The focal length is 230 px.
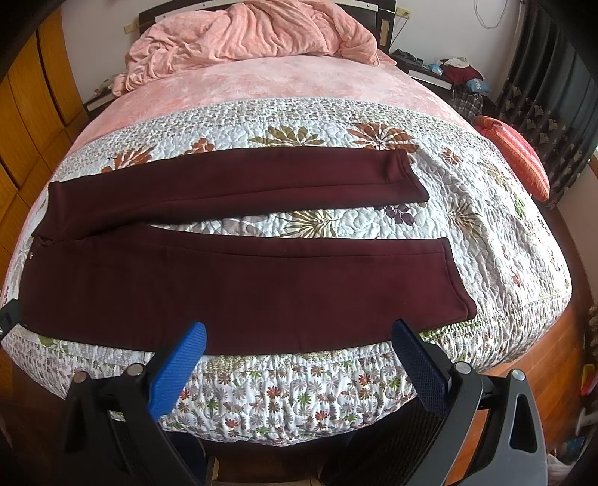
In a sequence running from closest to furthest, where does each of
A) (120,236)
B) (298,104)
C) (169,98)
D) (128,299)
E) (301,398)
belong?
(301,398)
(128,299)
(120,236)
(298,104)
(169,98)

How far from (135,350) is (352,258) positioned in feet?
0.975

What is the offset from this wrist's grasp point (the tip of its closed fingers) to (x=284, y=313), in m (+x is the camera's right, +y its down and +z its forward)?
(-0.016, 0.027, 0.117)

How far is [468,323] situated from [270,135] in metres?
0.474

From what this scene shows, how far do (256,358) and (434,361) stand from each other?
193mm

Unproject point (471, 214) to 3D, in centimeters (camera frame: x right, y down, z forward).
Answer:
(31.2, -7.4, 32.5)

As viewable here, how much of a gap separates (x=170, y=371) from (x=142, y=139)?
59.8cm

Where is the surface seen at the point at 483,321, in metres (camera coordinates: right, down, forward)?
(0.258, 0.093, 0.233)

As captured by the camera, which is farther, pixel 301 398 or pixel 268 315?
pixel 268 315

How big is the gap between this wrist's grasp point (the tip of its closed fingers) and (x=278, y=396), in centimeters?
13.0

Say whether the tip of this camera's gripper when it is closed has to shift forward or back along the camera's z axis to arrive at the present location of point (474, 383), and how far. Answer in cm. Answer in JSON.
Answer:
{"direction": "back", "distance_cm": 7.6}

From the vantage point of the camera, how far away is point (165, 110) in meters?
0.525

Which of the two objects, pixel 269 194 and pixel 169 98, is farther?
pixel 169 98

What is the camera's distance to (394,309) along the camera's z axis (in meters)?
0.248

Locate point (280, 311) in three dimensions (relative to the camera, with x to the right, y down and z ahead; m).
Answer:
(-0.020, 0.062, 0.247)

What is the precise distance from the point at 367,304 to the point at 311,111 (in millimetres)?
473

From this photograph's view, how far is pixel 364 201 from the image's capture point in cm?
33.7

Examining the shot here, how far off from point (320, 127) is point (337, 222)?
0.264 m

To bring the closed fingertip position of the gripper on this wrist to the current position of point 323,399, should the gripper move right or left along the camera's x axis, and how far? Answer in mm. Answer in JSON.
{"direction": "right", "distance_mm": 25}

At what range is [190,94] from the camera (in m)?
0.582

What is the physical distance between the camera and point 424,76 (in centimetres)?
116.1

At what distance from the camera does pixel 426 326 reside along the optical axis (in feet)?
0.761

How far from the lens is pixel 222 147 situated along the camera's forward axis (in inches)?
15.64

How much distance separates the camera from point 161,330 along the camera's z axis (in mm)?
226

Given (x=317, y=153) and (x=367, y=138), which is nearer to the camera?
(x=317, y=153)

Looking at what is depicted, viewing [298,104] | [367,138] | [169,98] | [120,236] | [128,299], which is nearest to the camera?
[128,299]

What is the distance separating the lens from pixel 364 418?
0.199 meters
